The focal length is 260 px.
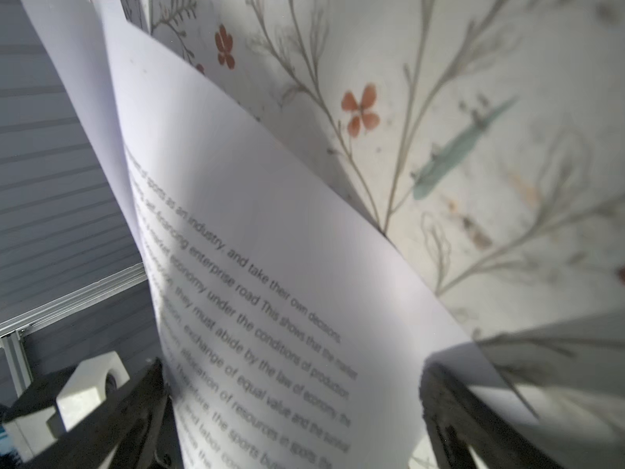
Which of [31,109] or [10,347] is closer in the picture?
[31,109]

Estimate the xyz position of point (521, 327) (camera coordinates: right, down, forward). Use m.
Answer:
(0.052, 0.022, 0.070)

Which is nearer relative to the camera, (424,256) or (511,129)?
(511,129)

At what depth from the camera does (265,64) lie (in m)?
0.100

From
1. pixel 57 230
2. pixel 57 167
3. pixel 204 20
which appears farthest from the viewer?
pixel 57 230

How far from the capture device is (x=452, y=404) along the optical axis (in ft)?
0.276

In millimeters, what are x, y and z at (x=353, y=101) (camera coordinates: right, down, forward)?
(12, -38, 80)

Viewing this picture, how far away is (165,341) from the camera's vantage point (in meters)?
0.095

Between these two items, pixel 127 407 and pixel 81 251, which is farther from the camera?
pixel 81 251

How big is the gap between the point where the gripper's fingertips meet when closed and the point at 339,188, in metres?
0.066

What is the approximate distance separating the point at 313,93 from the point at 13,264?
2.771 ft

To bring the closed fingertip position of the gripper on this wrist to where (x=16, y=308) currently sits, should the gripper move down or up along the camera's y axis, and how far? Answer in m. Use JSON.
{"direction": "down", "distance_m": 0.144}

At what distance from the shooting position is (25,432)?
12.8 cm

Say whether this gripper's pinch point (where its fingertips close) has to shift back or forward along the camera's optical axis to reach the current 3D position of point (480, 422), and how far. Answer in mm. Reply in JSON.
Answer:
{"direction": "back", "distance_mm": 22}

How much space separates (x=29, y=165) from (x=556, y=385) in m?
0.687

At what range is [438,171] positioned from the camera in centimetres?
7.0

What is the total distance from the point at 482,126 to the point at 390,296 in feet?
0.181

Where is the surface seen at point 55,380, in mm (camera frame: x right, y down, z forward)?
(-147, 78, 142)

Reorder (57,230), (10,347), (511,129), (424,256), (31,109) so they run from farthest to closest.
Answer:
(10,347)
(57,230)
(31,109)
(424,256)
(511,129)

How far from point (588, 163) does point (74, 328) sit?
109.9 cm

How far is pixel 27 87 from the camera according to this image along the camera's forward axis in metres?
0.352

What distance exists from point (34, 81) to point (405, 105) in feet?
1.789

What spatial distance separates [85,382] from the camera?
141 mm

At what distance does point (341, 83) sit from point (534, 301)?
0.243 feet

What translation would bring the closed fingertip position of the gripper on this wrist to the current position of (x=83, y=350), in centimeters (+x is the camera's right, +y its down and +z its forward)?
(-68.3, 27.8, 65.7)

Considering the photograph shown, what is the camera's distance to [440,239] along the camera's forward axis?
0.077 metres

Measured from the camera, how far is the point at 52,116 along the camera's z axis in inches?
15.66
